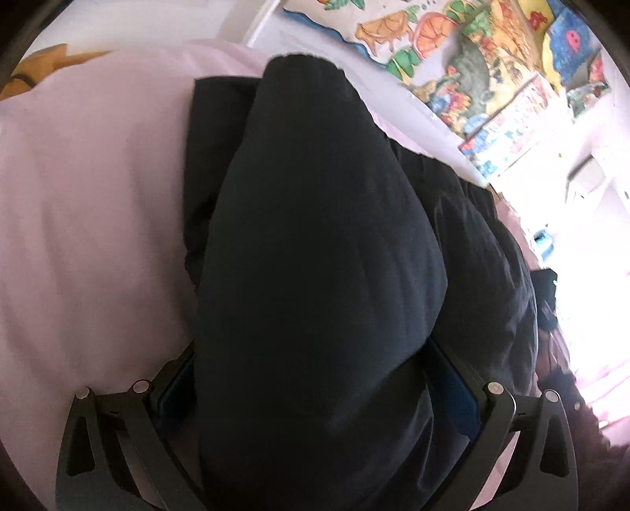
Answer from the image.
- From this vantage point, how far off is the spot at (516, 231)?
A. 30.2 cm
B. 17.0 cm
C. 95.1 cm
D. 53.6 cm
- D
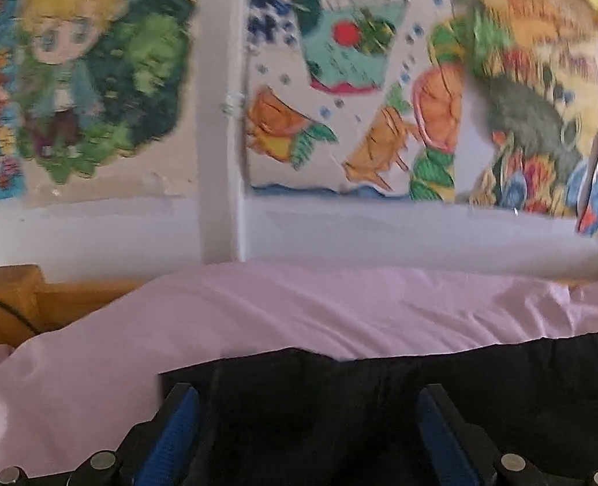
- From this vantage point, how far off is the spot at (277, 407)?
A. 2.5 cm
B. 4.9 cm
C. 9.5 cm
D. 18.4 cm
- D
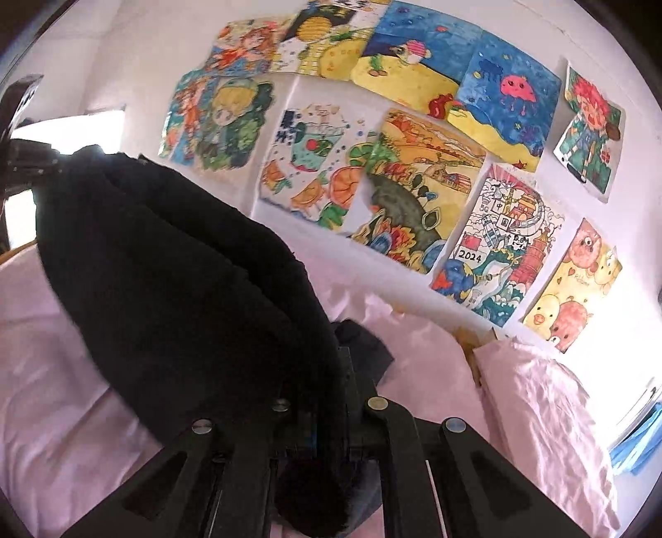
- From this vantage point, how far off is the spot at (390, 200)?
A. 58.4 cm
B. 223.3 cm
C. 91.3 cm
D. 142.8 cm
- A
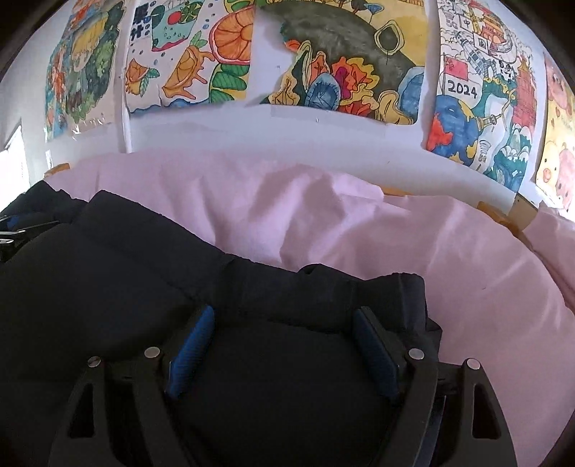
- From this vantage point, how far off is the spot at (458, 350)?
A. 4.3 cm
B. 9.1 cm
- B
